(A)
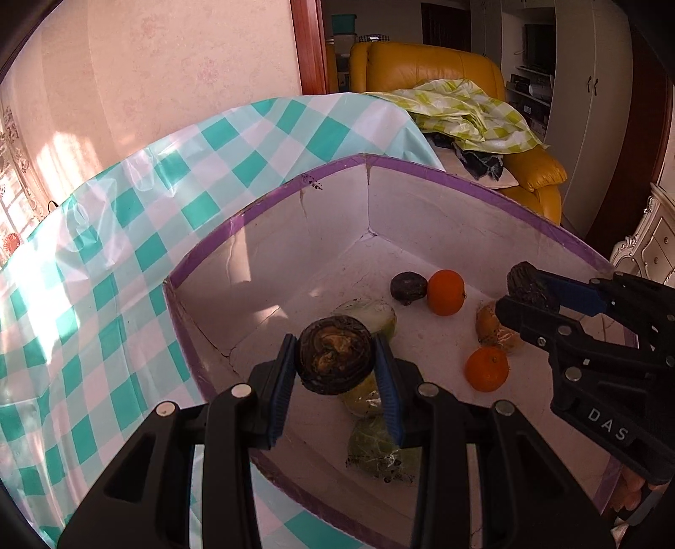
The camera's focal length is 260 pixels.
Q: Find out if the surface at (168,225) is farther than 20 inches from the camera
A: No
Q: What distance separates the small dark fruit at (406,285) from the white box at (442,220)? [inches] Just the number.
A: 3.2
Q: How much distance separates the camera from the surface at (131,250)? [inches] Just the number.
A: 13.8
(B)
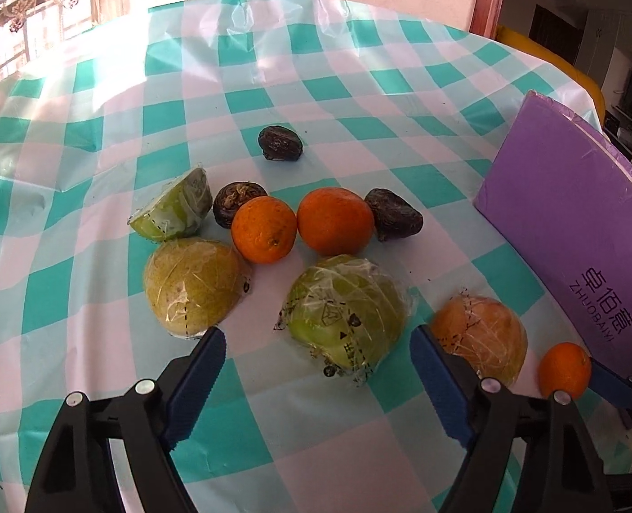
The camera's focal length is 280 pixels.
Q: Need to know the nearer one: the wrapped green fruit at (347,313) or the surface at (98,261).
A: wrapped green fruit at (347,313)
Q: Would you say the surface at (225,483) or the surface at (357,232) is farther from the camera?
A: surface at (357,232)
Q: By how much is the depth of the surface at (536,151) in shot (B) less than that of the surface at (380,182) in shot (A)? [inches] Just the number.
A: 5.2
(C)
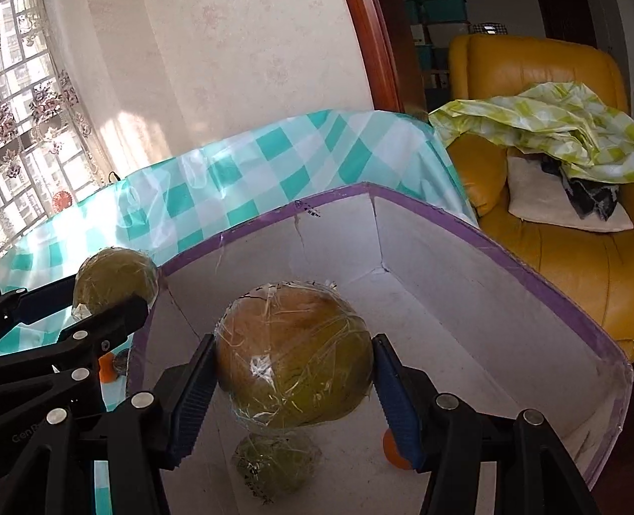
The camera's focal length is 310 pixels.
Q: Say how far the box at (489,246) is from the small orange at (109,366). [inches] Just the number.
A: 16.4
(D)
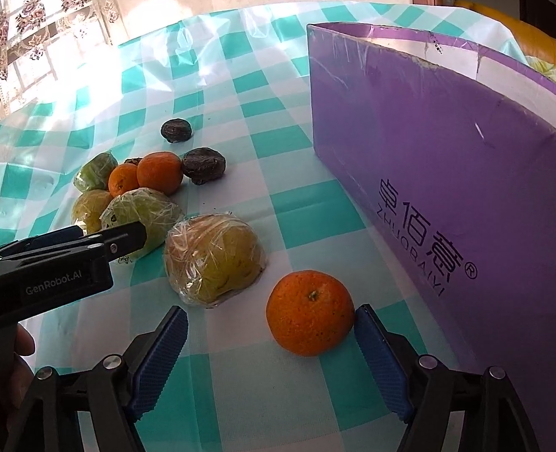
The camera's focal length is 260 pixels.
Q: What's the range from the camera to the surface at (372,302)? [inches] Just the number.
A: 5.3
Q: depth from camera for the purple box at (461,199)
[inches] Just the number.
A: 2.9
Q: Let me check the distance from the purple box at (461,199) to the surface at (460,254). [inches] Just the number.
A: 0.9
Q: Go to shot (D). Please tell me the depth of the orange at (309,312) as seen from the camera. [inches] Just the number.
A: 4.1
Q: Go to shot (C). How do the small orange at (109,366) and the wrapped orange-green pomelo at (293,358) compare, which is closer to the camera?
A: wrapped orange-green pomelo
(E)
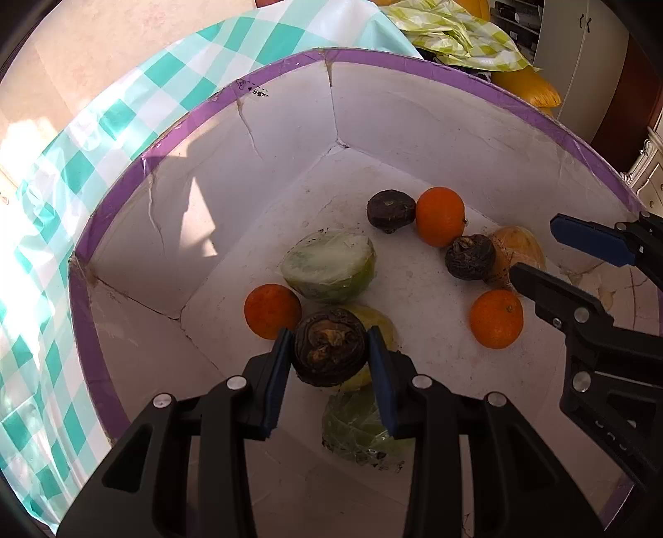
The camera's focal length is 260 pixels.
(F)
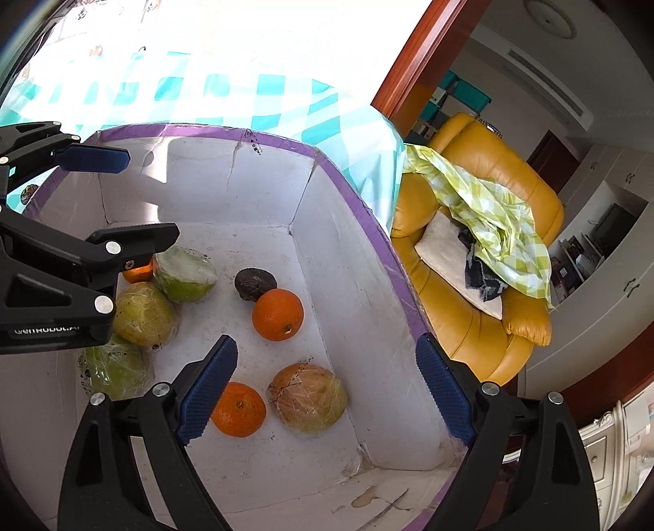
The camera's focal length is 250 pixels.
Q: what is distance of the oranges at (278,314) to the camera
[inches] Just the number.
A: 7.7
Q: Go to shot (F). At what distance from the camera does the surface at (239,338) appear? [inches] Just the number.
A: 8.1
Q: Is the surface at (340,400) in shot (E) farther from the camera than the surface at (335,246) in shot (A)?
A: No
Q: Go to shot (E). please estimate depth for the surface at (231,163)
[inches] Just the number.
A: 6.8
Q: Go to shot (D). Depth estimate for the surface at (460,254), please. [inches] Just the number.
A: 3.3
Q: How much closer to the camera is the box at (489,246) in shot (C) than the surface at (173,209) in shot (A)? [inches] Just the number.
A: 7.3
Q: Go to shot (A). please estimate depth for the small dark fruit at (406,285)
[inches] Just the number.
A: 10.0
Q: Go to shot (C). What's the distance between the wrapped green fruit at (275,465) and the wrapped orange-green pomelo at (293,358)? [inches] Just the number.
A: 5.7
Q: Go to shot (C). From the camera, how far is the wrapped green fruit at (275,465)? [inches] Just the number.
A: 7.0
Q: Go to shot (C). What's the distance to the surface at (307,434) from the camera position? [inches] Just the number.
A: 8.8
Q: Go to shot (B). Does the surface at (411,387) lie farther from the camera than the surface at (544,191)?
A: No
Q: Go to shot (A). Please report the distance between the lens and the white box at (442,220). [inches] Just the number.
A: 10.0
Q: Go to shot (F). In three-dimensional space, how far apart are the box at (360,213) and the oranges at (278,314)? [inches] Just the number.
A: 4.1
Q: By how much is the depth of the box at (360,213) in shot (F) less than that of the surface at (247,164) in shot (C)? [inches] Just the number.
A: 14.6
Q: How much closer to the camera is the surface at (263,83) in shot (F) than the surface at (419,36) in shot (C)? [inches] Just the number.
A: 105.1
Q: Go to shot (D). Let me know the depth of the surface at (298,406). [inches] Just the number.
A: 4.0
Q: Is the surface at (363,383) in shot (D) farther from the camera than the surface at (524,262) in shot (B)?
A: No
